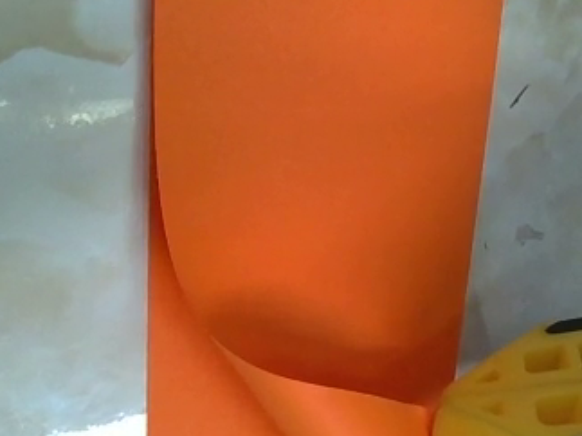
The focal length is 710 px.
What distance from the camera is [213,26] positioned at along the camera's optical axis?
5.72 inches

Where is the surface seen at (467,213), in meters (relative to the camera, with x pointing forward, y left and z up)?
(0.199, -0.050, 0.001)

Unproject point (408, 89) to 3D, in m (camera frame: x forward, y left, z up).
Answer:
(0.178, -0.030, 0.032)

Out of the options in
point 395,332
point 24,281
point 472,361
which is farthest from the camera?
point 472,361

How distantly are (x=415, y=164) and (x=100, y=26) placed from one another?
0.287ft

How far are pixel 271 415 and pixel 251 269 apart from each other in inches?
1.37

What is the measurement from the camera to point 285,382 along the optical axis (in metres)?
0.155

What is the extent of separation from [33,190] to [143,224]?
23 millimetres

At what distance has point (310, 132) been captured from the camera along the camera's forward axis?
0.163 metres

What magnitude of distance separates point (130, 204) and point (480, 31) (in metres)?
0.107

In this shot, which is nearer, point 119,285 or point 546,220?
point 119,285

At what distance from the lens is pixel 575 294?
238mm

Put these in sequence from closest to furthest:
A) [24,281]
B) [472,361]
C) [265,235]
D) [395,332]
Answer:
1. [24,281]
2. [265,235]
3. [395,332]
4. [472,361]

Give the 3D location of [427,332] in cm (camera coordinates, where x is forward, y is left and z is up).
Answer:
(19.7, -3.8, -3.2)

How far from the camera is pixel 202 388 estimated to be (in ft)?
0.514

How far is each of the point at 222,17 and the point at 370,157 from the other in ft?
0.168

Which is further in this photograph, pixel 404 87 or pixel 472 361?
pixel 472 361

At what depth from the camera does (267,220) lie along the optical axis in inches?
6.30

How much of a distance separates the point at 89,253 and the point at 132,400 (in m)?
0.033

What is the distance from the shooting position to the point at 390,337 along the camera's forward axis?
0.188m

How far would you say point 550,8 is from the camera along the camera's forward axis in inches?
8.10

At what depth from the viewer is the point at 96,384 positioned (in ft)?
0.468

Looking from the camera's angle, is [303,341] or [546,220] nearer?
[303,341]
